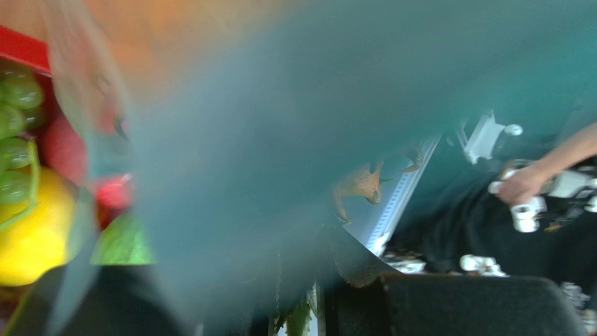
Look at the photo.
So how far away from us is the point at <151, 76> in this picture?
128 millimetres
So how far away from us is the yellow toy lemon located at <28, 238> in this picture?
180 millimetres
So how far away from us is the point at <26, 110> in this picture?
173 millimetres
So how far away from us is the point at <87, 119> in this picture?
139 millimetres
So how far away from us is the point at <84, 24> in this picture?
121 millimetres
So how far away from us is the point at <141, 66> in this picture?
127 millimetres
